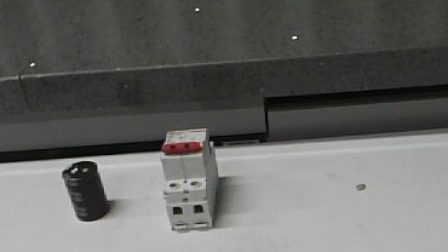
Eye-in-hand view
| the black cylinder at (x=86, y=192) longest dimension | 0.053 meters |
| camera-to-black cylinder at (x=86, y=192) distance | 0.515 meters |
| the black cylinder at (x=86, y=192) - width | 0.029 meters |
